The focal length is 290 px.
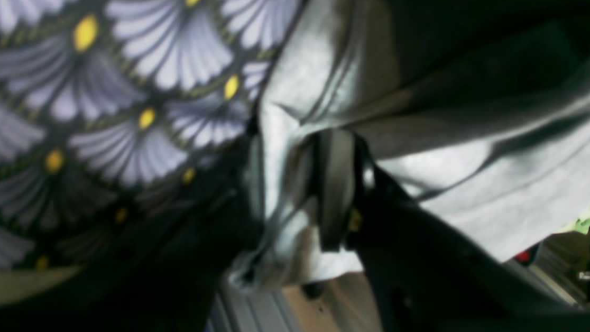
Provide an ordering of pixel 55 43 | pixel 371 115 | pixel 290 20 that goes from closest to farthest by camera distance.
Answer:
1. pixel 55 43
2. pixel 290 20
3. pixel 371 115

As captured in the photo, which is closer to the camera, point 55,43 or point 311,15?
point 55,43

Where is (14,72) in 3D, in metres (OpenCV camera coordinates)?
(-0.064, -0.021, 0.064)

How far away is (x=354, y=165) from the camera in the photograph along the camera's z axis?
0.294 feet

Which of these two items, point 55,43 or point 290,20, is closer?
point 55,43

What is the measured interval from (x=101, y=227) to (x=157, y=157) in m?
0.033

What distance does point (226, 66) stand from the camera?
0.086 meters

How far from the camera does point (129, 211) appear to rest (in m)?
0.102

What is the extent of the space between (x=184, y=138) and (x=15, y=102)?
4.1 cm

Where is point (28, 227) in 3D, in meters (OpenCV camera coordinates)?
(-0.082, 0.019, 0.088)

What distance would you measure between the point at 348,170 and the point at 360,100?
0.090 ft

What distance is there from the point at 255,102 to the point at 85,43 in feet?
0.156

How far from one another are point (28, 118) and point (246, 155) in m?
0.057

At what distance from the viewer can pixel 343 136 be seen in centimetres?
9.0

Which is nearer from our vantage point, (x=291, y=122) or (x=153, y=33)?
(x=153, y=33)

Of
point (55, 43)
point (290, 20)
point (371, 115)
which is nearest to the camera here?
point (55, 43)

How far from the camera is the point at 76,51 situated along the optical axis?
0.220 ft

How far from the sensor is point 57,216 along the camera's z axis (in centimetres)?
9.0

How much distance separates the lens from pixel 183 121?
0.091 metres

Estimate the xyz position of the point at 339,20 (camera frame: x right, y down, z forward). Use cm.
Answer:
(1.4, -4.6, 9.0)

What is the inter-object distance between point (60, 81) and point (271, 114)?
5.6 centimetres

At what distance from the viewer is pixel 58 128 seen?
7.6 cm

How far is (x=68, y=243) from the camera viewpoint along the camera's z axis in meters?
0.097
